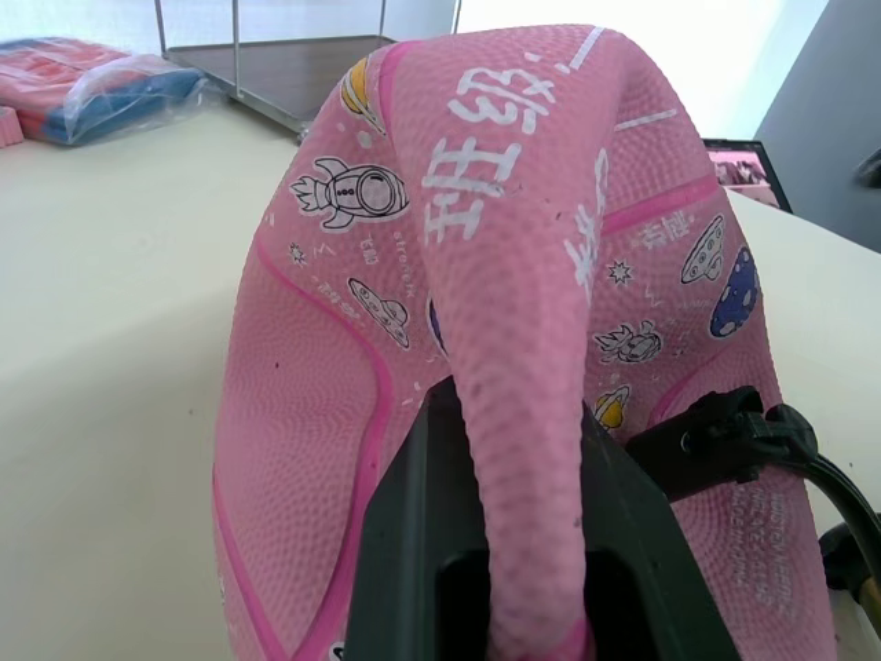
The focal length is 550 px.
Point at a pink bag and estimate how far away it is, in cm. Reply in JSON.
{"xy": [500, 214], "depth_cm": 6.2}
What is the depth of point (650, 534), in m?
0.06
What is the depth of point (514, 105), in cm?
6.8
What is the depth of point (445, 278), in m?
0.06
